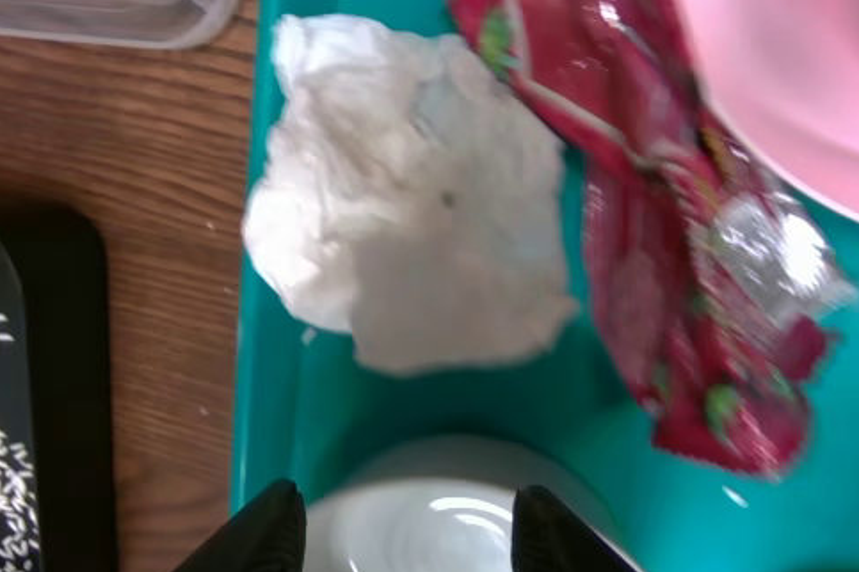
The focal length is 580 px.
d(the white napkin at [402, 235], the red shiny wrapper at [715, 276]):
7 centimetres.
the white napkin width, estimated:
7 centimetres.
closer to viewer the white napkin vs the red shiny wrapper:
The red shiny wrapper.
